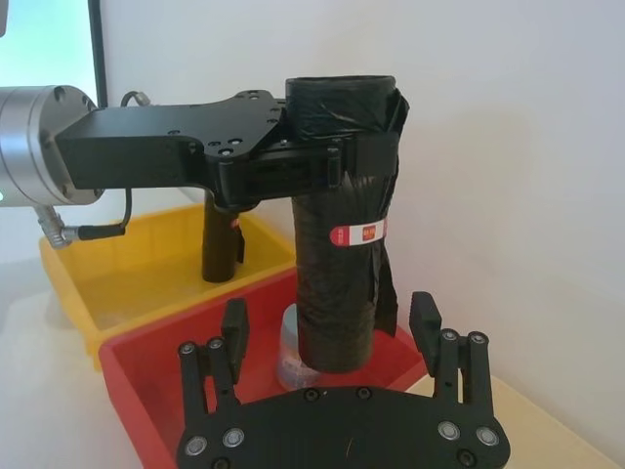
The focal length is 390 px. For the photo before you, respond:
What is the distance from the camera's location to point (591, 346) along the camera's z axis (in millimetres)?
292

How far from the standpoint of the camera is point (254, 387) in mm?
367

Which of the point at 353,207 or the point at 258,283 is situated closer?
the point at 353,207

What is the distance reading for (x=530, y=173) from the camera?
0.29 m

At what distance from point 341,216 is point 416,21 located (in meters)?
0.24

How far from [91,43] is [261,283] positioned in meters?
0.71

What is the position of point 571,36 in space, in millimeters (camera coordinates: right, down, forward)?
(167, -129, 247)

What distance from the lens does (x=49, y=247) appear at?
0.39m

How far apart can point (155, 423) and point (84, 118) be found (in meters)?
0.26

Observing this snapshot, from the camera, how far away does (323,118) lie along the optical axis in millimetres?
157

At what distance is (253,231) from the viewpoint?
501 mm

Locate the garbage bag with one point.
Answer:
(342, 265)

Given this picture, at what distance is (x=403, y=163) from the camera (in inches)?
14.97

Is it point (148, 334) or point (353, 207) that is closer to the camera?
point (353, 207)

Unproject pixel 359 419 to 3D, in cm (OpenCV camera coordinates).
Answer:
(1.3, 5.2, 10.7)

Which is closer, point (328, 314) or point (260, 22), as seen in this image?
point (328, 314)

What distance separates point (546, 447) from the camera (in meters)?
0.31

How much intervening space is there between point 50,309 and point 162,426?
19.1 centimetres
